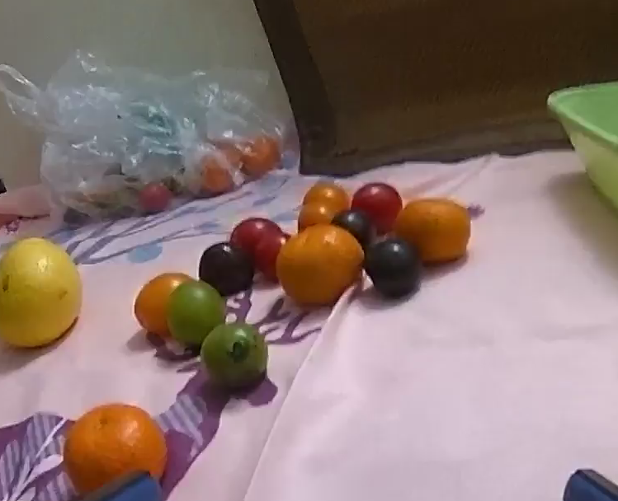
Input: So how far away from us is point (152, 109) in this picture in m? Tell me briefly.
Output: The estimated depth of point (152, 109) from the camera is 0.578 metres.
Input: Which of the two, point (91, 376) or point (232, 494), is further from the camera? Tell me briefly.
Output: As for point (91, 376) and point (232, 494), the farther away is point (91, 376).
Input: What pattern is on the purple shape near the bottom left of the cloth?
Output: Stripes
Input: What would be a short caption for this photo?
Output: Colorful round fruits scattered on a bedsheet
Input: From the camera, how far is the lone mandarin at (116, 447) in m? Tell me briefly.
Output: The distance between the lens and the lone mandarin at (116, 447) is 0.192 metres.
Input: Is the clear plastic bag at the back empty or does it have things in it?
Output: It has things in it
